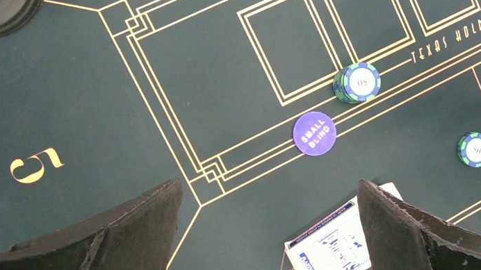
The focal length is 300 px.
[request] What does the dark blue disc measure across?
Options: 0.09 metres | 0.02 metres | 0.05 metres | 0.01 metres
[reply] 0.05 metres
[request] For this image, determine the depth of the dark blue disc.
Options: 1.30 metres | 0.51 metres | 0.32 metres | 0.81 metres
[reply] 0.32 metres
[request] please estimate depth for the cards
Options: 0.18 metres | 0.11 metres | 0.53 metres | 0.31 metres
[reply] 0.31 metres
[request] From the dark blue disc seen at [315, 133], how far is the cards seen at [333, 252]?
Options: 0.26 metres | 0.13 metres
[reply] 0.13 metres
